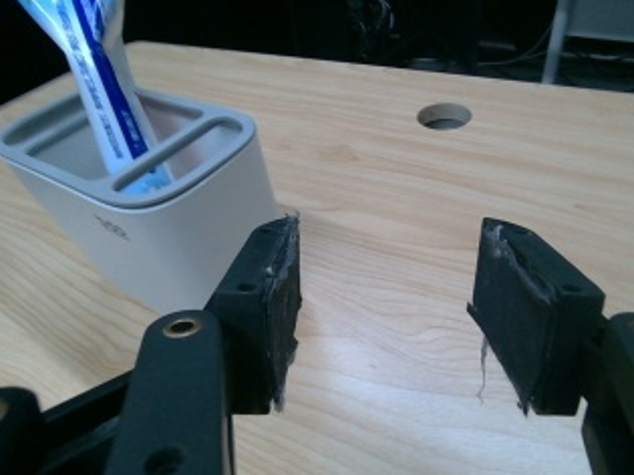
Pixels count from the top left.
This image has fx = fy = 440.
Question: The holder at pixel (143,208) to point (117,157), how far? Measure in millimetres. Leave out the unit.
Answer: 62

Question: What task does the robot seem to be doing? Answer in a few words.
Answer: Handling a toothpaste tube and holder

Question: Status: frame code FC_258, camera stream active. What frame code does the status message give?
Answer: The frame code is FC_258.

Question: closer to camera: point (294,238) or the holder at pixel (143,208)?
Answer: point (294,238)

Question: Say the depth of point (117,157). Measure in millimetres. Leave out the unit.
Answer: 226

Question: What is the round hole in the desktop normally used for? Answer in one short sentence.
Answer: It is normally used for passing cables through the desk.

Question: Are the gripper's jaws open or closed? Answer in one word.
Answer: Open

